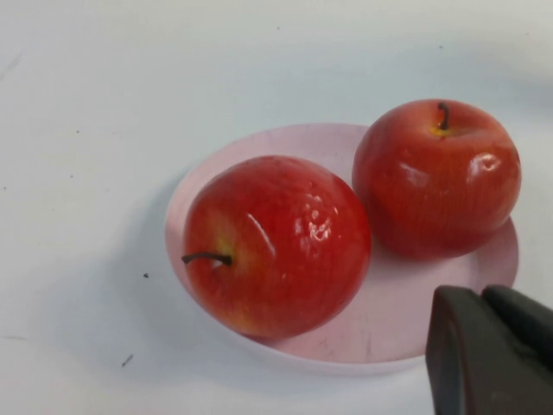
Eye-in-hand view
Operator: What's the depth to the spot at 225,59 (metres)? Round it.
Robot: 0.45 metres
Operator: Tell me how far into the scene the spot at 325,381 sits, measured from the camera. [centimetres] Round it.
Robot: 23 centimetres
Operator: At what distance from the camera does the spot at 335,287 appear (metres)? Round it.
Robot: 0.21 metres
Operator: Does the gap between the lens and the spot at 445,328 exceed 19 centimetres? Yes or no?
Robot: No
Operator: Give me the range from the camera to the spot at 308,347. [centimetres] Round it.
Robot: 24 centimetres
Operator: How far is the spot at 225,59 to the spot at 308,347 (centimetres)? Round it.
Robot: 29 centimetres
